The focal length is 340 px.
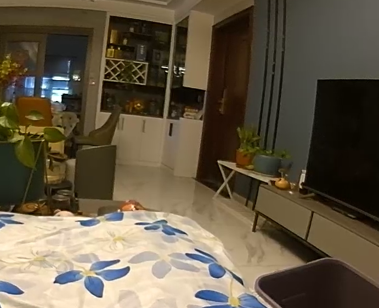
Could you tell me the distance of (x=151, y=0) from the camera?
482.1 cm

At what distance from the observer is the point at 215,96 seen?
181.98 inches

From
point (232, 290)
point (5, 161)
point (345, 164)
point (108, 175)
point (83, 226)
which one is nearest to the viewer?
point (232, 290)

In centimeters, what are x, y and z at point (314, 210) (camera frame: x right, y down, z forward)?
(81.4, 31.6, 202.5)

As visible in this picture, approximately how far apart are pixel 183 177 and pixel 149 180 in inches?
24.73

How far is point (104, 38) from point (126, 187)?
8.822ft

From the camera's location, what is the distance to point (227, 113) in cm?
426.8

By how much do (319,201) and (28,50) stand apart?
4.587 meters

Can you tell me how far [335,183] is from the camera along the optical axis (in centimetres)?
214.0

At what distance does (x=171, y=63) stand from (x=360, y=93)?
3628mm

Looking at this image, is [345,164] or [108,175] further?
[108,175]

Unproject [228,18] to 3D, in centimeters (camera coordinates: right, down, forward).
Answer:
(59.4, -184.2, 426.8)

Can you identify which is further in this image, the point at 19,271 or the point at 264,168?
the point at 264,168

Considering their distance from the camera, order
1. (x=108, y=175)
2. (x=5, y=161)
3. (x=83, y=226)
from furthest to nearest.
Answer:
1. (x=108, y=175)
2. (x=5, y=161)
3. (x=83, y=226)

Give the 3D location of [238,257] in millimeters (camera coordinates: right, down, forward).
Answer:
(326, 633, 2034)

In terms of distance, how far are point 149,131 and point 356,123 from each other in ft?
11.911

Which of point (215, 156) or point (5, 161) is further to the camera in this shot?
point (215, 156)

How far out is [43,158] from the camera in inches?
28.91

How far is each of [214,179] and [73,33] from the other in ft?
10.208

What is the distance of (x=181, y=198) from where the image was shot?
340.1 centimetres

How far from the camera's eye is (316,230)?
6.287 ft

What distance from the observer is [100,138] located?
12.668 ft

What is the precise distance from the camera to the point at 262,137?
3383 millimetres
